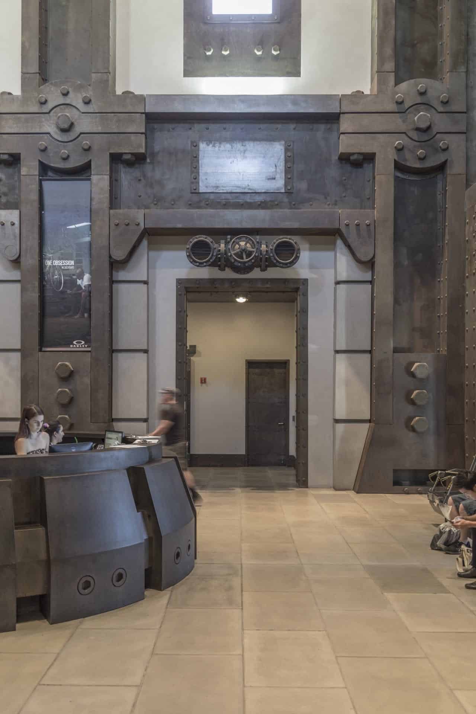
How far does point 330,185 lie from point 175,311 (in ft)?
11.1

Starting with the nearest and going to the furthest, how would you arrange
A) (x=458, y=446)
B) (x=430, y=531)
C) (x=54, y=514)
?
(x=54, y=514) < (x=430, y=531) < (x=458, y=446)

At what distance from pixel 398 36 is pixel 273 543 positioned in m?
8.59

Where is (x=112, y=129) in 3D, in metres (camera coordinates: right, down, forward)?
(-2.07, -3.76, 10.02)

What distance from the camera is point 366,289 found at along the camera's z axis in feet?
33.8

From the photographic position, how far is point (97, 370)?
32.8 feet

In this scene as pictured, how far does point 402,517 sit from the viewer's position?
27.3ft

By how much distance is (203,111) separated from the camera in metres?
10.0

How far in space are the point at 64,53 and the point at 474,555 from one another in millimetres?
9986

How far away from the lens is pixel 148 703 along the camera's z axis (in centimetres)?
349

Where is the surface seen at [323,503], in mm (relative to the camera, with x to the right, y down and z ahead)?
(1296, 2228, 9234)

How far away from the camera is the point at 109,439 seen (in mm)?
6980

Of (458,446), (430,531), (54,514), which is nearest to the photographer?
(54,514)

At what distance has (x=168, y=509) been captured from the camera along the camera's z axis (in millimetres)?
5621

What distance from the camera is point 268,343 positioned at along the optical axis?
1441 cm

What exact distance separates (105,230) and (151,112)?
210 cm

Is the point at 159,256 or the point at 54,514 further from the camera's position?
the point at 159,256

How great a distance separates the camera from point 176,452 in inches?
325

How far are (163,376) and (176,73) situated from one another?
5197 mm

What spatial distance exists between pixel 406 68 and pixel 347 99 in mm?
1308

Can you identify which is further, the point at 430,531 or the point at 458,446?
the point at 458,446

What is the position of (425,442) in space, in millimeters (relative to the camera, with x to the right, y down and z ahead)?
(3063, 1402, 9945)

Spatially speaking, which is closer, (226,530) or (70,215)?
(226,530)
